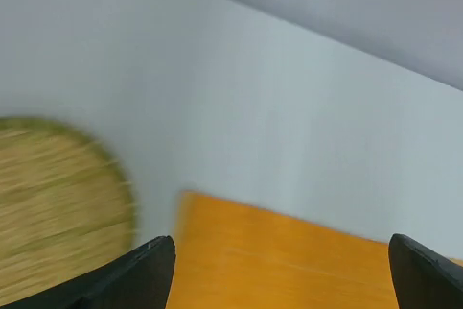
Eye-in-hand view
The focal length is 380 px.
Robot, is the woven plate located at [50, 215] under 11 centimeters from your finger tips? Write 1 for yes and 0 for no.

0

